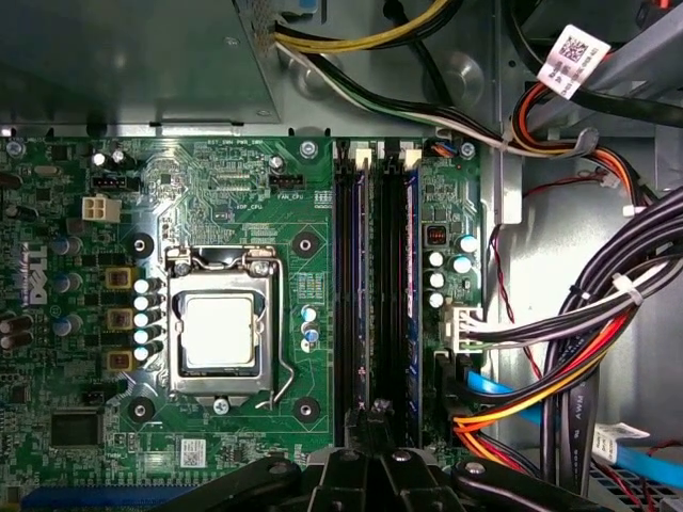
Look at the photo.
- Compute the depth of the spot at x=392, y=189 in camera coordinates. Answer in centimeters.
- 18.4 cm
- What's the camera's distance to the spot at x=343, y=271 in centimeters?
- 19.0 cm
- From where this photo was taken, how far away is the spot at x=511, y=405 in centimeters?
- 14.9 cm
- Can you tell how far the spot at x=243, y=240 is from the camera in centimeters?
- 19.3 cm
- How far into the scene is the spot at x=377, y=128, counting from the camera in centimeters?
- 20.2 cm
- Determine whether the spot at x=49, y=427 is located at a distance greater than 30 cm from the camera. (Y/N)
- N
